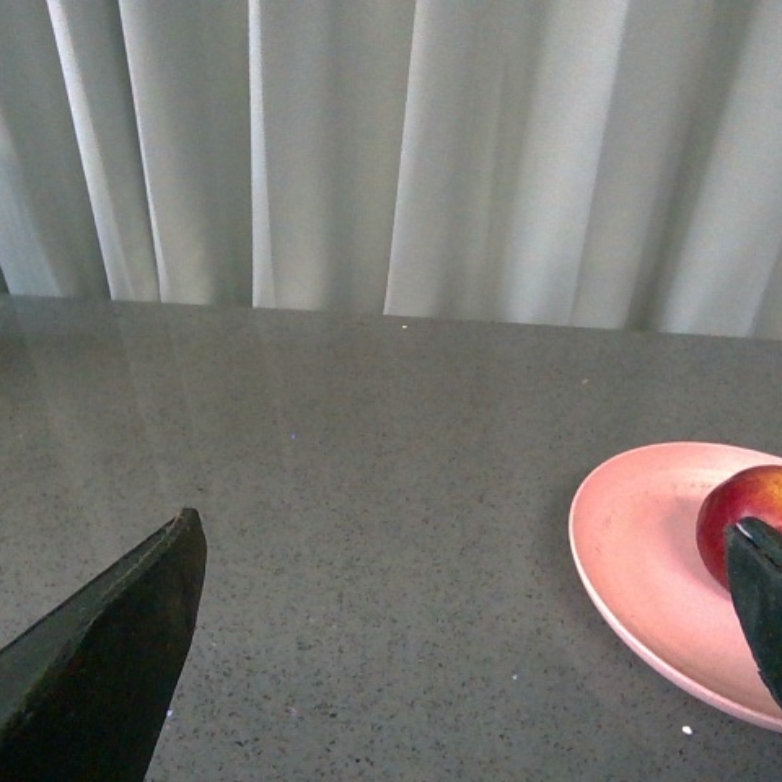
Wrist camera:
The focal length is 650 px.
Input: Does the claw lie to the left of the plate at x=649, y=582 here?
Output: Yes
Input: Considering only vertical motion in the image, which direction moves the gripper toward the plate at x=649, y=582?
Output: Down
